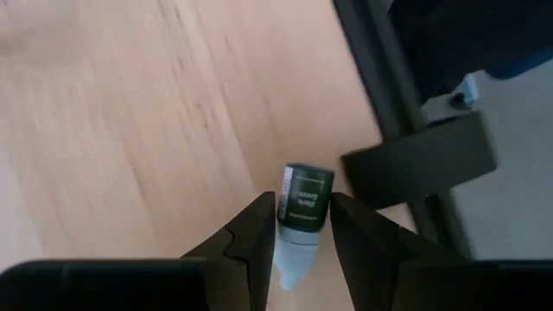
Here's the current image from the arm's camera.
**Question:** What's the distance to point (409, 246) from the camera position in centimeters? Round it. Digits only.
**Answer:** 6

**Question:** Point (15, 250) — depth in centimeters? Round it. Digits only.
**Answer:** 12

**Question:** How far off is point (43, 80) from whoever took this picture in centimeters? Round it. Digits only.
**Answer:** 12

